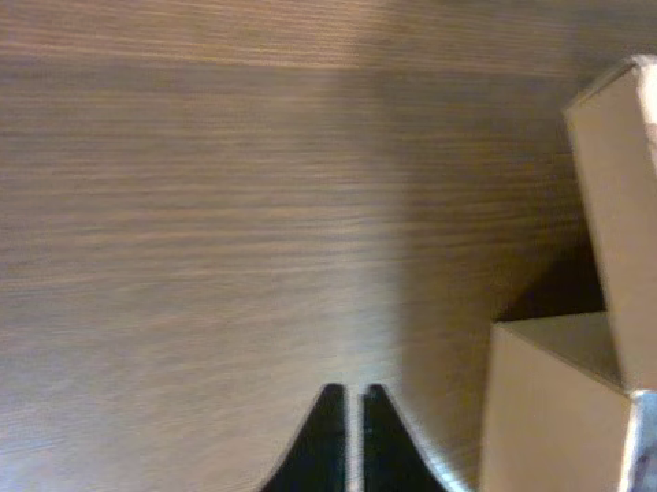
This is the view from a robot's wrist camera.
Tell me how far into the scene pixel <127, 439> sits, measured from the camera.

Approx. 231 millimeters.

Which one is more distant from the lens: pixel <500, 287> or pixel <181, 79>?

Pixel <500, 287>.

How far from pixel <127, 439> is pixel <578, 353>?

Approx. 239 millimeters.

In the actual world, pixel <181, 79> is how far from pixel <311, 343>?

Approx. 147 millimeters.

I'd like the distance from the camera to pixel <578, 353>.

Approx. 229 millimeters.

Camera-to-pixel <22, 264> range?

Approx. 205 millimeters.

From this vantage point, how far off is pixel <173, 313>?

Approx. 226 millimeters.

